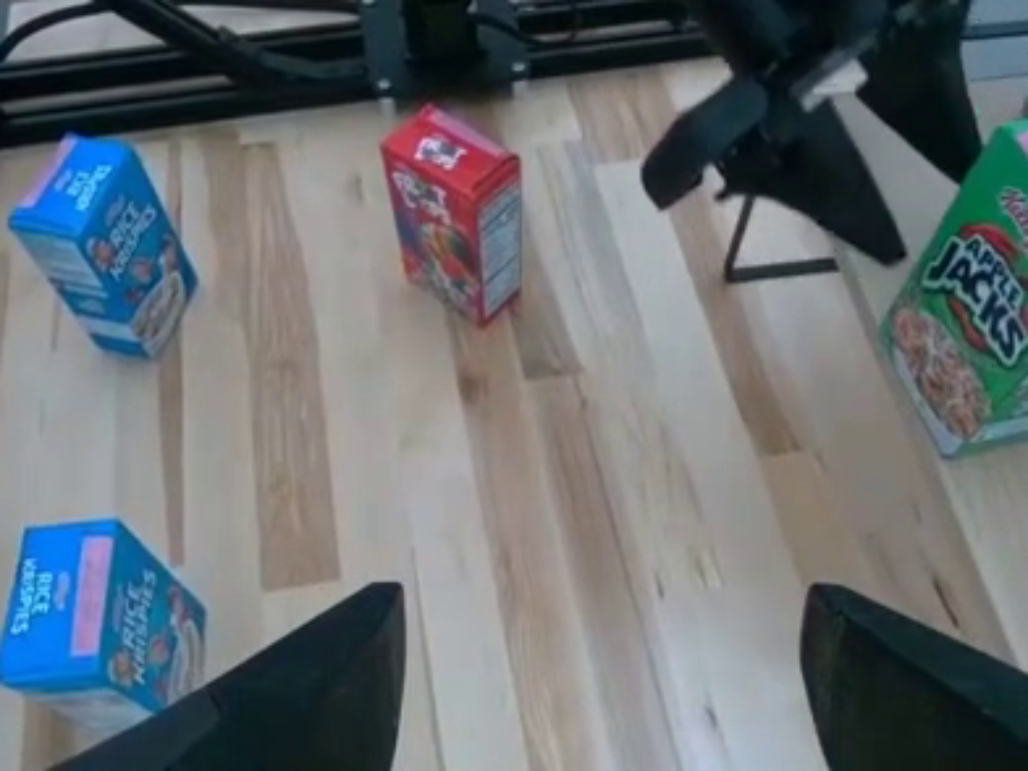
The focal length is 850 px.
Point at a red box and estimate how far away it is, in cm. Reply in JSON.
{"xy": [452, 171], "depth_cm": 48.4}
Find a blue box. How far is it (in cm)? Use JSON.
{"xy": [103, 638], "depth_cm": 36.3}
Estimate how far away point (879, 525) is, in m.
0.520
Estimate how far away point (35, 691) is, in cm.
36.0
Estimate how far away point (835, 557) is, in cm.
51.0
